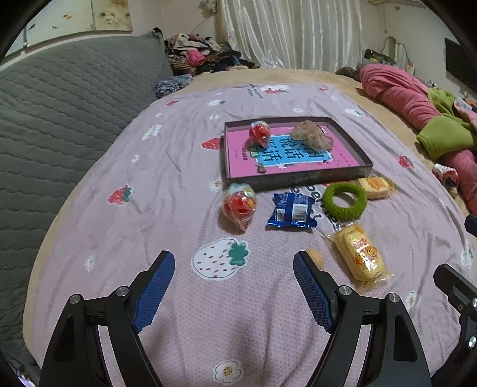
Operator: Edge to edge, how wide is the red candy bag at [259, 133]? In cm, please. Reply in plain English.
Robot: Around 4.7 cm across.
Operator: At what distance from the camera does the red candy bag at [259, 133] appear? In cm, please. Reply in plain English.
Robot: That's 37.7 cm.
